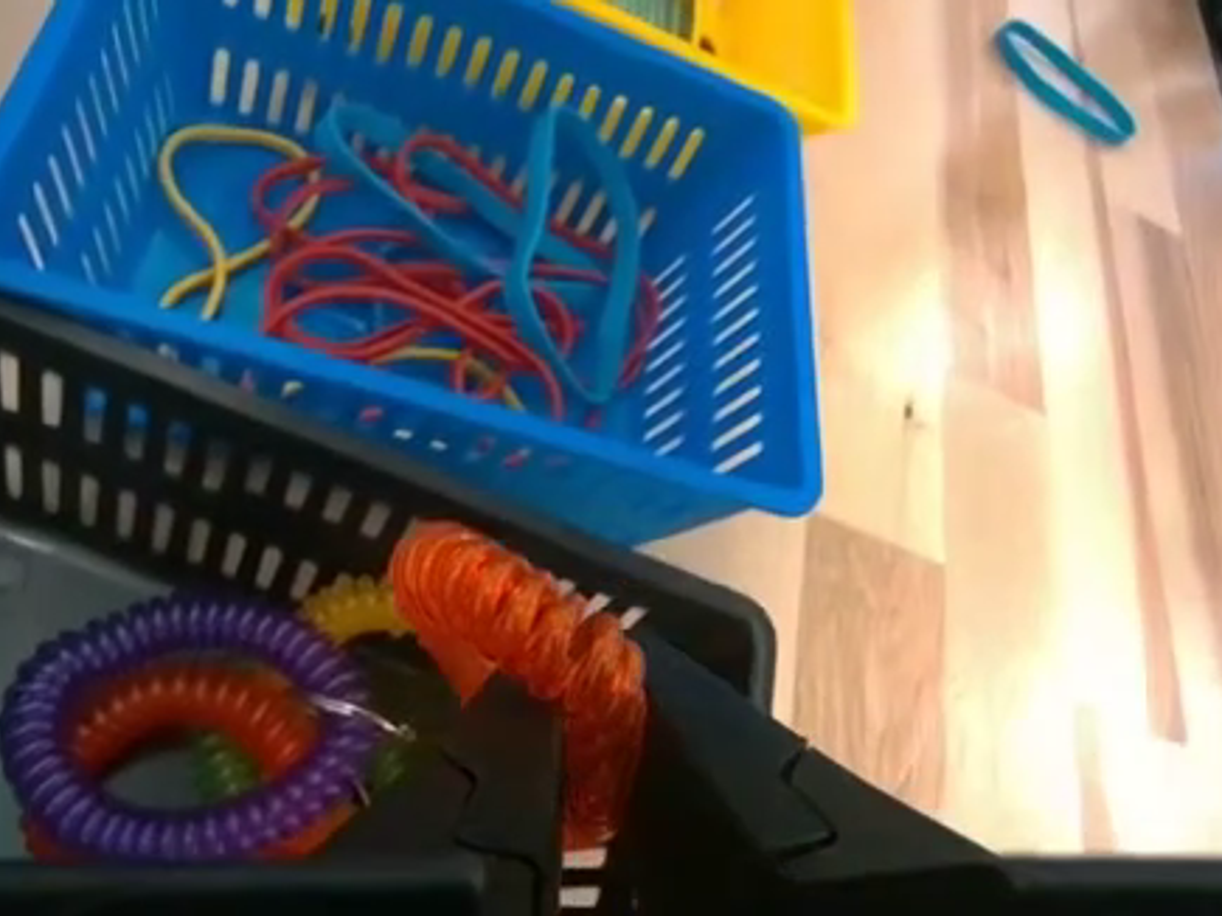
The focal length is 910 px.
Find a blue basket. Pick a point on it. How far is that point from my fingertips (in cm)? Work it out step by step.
Where the fingertips would meet: pixel (596, 673), depth ≈ 11.0 cm
Blue basket: pixel (60, 226), depth ≈ 16.2 cm
Ahead = object depth - fingertip depth = 16.2 - 11.0 = 5.2 cm
Right of the fingertips ≈ -9.1 cm
Down from the fingertips ≈ -7.1 cm
Straight-line distance = √(ahead² + right² + down²) = √(5.2² + (-9.1)² + (-7.1)²) = 12.7 cm
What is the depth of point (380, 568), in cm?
16.3
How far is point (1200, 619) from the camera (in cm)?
28.7
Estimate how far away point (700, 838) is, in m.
0.071
